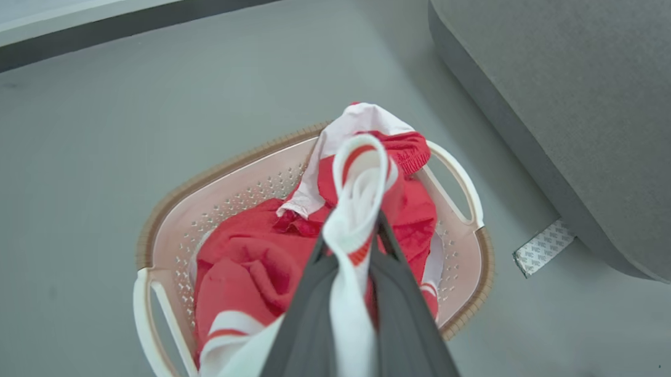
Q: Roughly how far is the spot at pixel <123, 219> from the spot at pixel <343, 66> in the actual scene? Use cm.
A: It comes to 42.3 cm.
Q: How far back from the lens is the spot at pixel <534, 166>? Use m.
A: I'd estimate 0.437 m.
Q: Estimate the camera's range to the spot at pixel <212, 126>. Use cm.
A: Somewhere near 47.3 cm.
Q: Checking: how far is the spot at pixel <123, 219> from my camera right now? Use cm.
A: Depth: 40.5 cm.
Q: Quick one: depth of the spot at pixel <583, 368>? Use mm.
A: I'd say 394 mm.
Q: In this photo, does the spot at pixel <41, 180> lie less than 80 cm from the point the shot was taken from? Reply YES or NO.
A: YES.
